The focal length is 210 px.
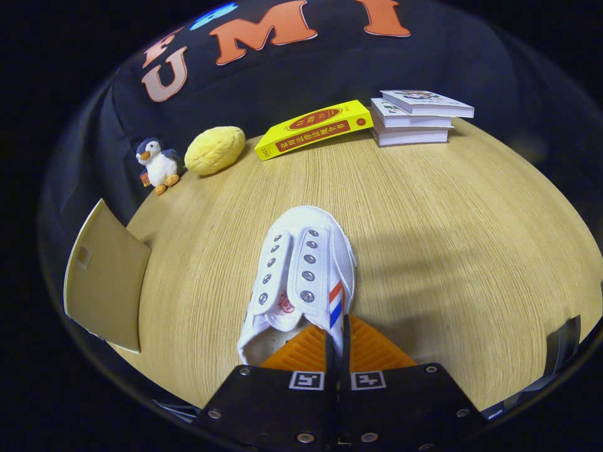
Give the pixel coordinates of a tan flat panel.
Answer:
(108, 282)

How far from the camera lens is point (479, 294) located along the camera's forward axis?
13.2cm

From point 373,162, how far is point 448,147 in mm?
177

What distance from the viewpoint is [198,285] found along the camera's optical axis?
0.249 meters

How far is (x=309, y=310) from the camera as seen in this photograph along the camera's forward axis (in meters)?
0.127

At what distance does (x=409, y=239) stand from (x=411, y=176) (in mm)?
139

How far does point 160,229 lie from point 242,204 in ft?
0.789

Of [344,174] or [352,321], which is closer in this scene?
[352,321]

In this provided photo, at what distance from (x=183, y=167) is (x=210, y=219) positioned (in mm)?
478

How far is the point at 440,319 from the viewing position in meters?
0.134

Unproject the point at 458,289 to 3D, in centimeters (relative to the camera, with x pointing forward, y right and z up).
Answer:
(14.6, 14.7, -6.9)

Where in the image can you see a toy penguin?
(156, 164)

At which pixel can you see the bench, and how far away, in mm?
(463, 250), 170 mm

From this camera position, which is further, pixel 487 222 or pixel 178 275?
pixel 178 275

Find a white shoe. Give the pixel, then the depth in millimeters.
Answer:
(299, 275), 145 millimeters

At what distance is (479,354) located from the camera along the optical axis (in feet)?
0.298

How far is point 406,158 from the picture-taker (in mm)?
315

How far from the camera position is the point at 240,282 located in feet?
0.766

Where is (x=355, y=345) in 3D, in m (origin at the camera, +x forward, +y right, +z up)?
(0.098, 0.028, -0.080)

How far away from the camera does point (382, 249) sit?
0.681ft

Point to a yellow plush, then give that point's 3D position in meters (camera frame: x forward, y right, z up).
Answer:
(215, 149), at (0.445, -0.220, 0.213)

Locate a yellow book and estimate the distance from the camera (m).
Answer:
(313, 129), 0.377 m

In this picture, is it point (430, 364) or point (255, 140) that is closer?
point (430, 364)
